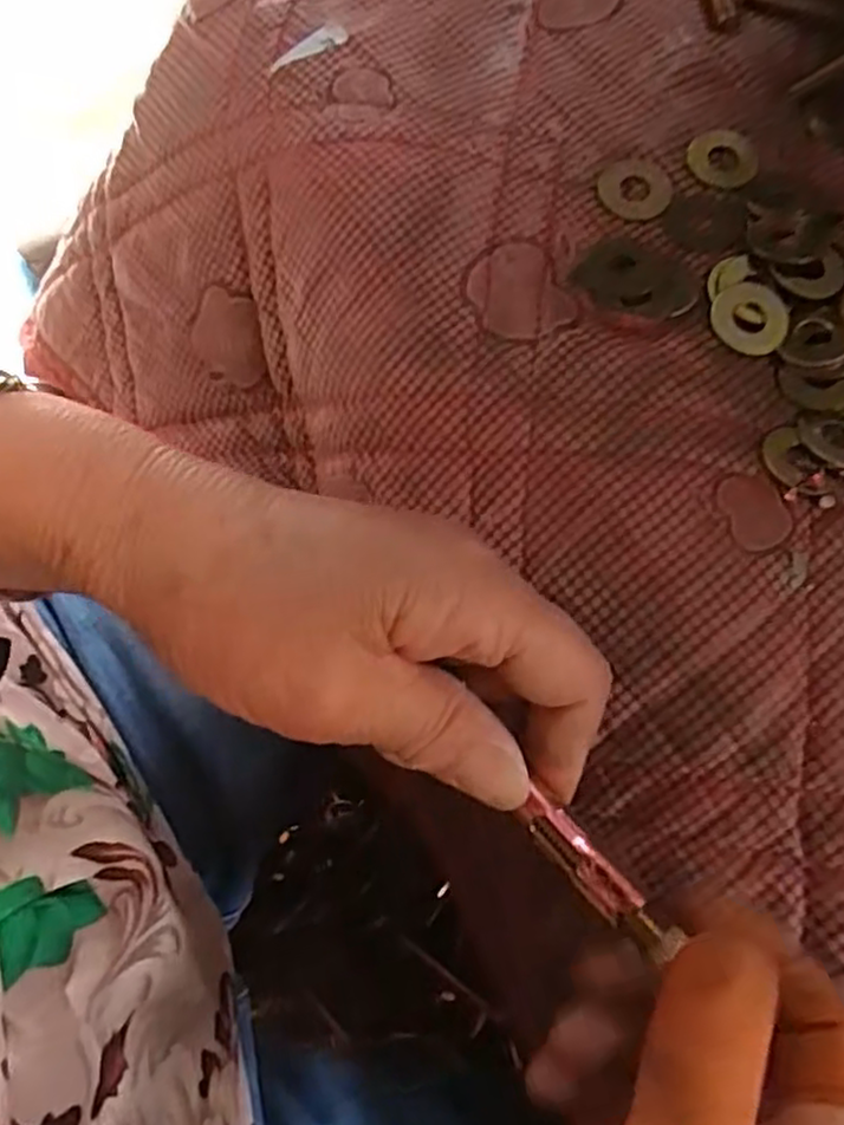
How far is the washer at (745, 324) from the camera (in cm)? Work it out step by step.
Edges: (710, 319), (789, 319)
Actual size: about 2.5 cm
Size in pixels = 789 - 710 = 79 px
Focal length: about 790 px
Distance = focal length * actual size / size in pixels = 790 * 2.5 / 79 = 25.0 cm
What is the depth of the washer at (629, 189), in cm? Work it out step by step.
Edges: (595, 189), (673, 190)
Actual size: about 2.7 cm
Size in pixels = sqrt((673 - 595)^2 + (190 - 189)^2) = 78 px
Distance = focal length * actual size / size in pixels = 790 * 2.7 / 78 = 27.3 cm
